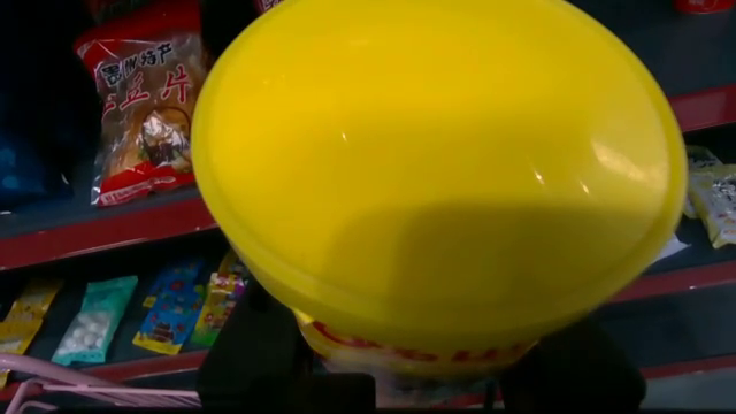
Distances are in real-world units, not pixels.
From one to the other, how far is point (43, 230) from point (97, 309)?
0.576 m

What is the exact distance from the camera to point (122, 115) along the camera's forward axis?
1.560 ft

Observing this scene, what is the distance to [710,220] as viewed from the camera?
0.722 meters

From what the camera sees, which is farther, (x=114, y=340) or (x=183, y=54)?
(x=114, y=340)

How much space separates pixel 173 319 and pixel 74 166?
1.331 feet

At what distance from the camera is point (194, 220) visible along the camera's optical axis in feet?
1.503

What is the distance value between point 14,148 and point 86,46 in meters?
0.175

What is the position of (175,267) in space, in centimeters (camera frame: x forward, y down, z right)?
(91.9, 12.5, -49.1)

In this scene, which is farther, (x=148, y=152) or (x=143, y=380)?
(x=143, y=380)

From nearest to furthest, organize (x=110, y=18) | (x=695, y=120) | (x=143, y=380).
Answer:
(x=695, y=120) < (x=110, y=18) < (x=143, y=380)

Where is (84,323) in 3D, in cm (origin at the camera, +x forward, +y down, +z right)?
(93.8, 27.1, -73.6)

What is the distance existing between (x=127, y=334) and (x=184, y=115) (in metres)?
0.708

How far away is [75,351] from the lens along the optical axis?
90.1 centimetres

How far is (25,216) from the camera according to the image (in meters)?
0.518

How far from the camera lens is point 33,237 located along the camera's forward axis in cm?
49.5

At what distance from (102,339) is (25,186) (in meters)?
0.546

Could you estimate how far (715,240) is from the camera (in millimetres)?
705

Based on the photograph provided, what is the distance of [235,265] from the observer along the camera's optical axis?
2.886 ft

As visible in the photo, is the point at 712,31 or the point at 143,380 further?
the point at 143,380

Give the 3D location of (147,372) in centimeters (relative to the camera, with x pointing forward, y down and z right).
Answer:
(85.6, 35.9, -52.3)

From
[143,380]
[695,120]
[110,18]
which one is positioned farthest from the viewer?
[143,380]

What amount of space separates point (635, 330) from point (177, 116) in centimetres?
119.1

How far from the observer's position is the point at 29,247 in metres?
0.498
